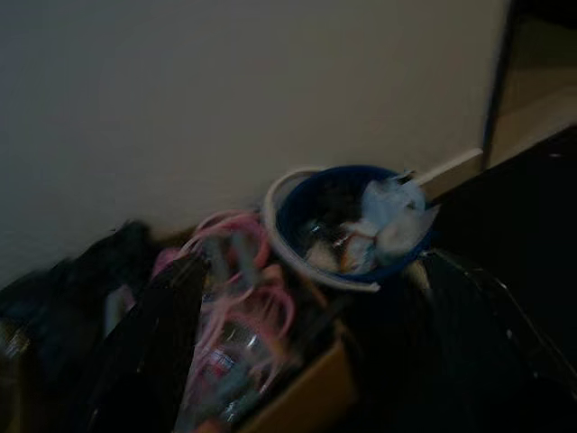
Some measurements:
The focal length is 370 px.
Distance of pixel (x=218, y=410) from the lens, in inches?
Maybe 19.9 in.
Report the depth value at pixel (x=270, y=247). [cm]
Maybe 65.1 cm.
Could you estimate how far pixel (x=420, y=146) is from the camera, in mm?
It's 907 mm away.
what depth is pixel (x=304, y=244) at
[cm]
It's 74.9 cm away.
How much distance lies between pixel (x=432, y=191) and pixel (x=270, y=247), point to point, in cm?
Straight line: 56.4 cm.
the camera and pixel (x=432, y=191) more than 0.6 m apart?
yes
